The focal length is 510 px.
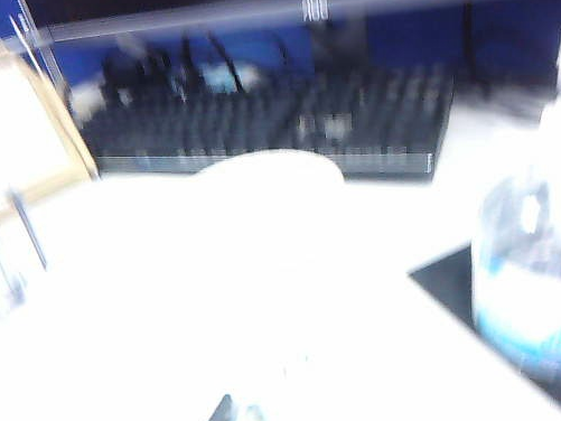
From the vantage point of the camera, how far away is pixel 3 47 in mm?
509

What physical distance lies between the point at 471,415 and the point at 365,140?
0.785 feet

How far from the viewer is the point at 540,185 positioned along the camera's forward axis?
234 mm

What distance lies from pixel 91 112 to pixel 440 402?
52.1cm

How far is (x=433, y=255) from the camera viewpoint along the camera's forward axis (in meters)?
0.352

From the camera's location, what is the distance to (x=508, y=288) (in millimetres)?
243

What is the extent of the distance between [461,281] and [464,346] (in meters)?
0.053

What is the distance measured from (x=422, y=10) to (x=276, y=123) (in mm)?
199

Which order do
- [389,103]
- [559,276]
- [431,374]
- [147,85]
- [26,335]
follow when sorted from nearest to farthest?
1. [559,276]
2. [431,374]
3. [26,335]
4. [389,103]
5. [147,85]

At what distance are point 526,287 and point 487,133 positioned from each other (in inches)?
11.03

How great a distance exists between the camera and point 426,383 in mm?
270

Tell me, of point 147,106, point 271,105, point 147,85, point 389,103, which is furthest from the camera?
point 147,85

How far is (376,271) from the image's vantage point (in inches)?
13.73

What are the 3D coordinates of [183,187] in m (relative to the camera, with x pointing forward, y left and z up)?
(0.499, 0.096, 0.023)

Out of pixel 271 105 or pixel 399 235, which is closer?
pixel 399 235

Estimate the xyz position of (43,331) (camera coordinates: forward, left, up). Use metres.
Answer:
(0.362, 0.166, -0.085)

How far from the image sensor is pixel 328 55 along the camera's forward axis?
22.12 inches

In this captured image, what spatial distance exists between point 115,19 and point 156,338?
1.126 ft

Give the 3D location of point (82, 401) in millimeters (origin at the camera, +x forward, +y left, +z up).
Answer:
(304, 116, -112)

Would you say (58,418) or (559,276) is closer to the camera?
(559,276)

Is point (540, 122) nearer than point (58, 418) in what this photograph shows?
No

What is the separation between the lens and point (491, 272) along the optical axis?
250 millimetres

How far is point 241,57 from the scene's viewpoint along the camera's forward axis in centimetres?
67.6
